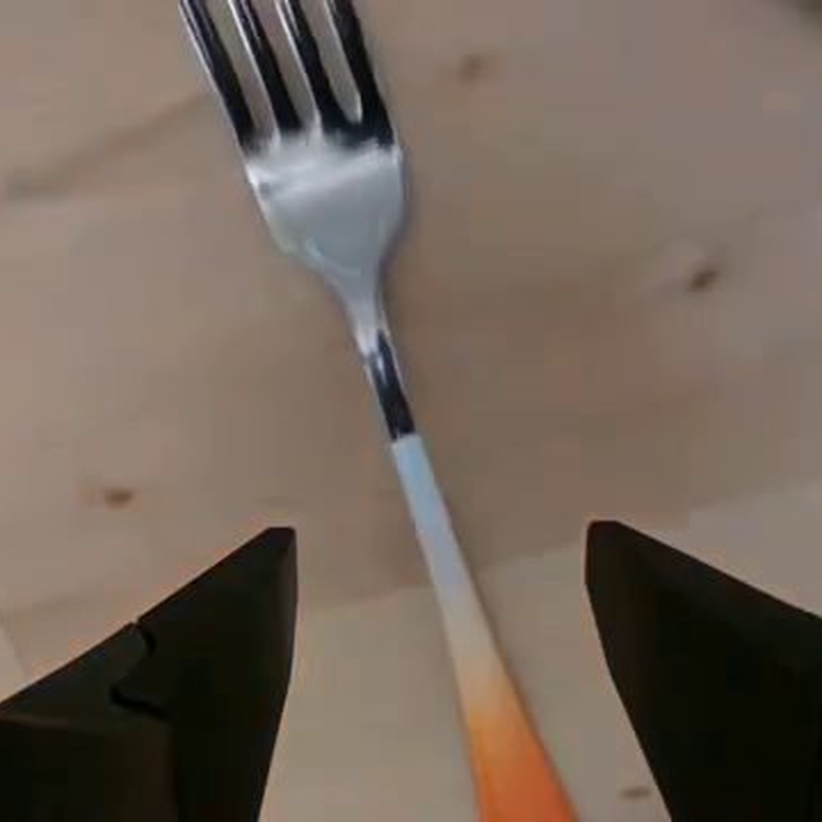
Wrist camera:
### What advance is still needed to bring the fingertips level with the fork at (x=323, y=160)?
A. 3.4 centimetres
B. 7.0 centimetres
A.

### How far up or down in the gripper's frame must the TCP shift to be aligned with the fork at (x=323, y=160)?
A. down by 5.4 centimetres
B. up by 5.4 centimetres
B.

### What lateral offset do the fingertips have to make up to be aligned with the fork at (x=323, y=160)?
left by 1.8 centimetres

